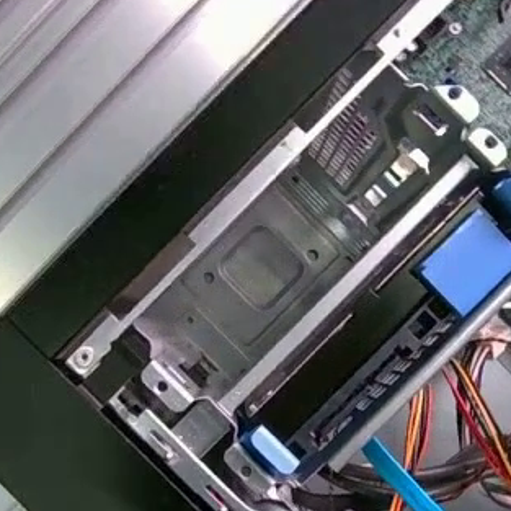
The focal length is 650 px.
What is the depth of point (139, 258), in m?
0.179
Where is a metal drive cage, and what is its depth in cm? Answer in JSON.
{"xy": [257, 268], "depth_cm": 34.7}
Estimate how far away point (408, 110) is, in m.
0.208
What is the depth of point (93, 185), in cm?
35.4
